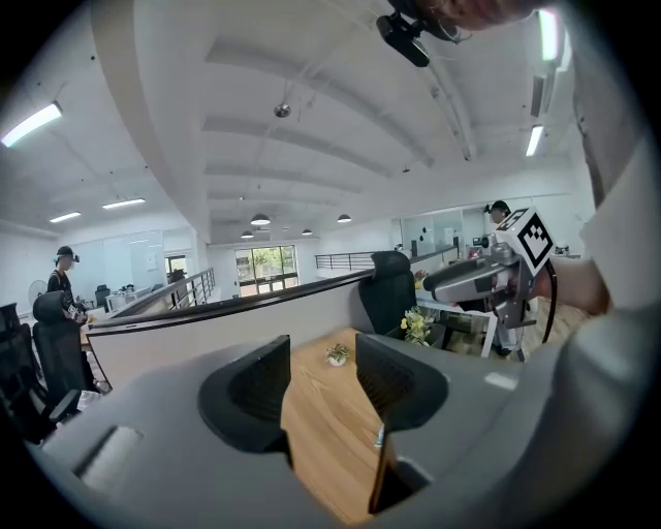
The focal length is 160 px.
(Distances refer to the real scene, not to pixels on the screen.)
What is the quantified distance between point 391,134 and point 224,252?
7289mm

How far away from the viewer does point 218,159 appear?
2.96 metres

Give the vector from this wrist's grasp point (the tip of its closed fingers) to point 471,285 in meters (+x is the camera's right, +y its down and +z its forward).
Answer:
(0.170, -0.024, 0.040)

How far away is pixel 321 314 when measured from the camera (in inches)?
31.81

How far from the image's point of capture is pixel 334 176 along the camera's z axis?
4998mm

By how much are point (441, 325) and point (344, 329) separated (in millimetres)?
636

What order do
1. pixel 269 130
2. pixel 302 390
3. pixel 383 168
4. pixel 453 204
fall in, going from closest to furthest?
pixel 302 390 < pixel 269 130 < pixel 453 204 < pixel 383 168

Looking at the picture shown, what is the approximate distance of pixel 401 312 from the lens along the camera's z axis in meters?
0.96

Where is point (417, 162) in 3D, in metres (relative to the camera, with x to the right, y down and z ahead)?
(2.920, -3.177, 4.081)

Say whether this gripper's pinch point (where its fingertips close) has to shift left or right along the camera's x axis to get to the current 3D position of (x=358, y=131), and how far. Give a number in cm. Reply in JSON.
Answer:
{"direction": "right", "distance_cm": 71.2}

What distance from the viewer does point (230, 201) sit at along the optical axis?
497.4cm

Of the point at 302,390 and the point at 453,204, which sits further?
the point at 453,204

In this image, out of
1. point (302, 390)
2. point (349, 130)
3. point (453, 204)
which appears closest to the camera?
point (302, 390)

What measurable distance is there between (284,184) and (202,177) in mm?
2516

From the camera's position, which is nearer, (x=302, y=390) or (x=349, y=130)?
(x=302, y=390)

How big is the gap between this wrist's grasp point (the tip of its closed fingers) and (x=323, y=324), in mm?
760

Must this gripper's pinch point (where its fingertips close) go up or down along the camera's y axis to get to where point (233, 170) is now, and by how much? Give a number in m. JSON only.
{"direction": "up", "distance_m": 2.520}

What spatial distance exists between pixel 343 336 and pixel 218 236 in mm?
7351

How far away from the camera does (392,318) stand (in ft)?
3.01

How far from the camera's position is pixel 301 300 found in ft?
2.43

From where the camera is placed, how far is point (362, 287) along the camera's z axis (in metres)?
0.88

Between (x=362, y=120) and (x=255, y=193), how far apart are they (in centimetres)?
420.4

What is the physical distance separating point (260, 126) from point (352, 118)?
1.81 m

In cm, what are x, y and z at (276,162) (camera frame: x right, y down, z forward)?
(-137.3, -272.0, 375.0)

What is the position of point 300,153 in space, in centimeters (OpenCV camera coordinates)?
(-67.3, -277.2, 348.9)

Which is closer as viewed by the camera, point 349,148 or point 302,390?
point 302,390

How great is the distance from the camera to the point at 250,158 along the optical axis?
330.6 cm
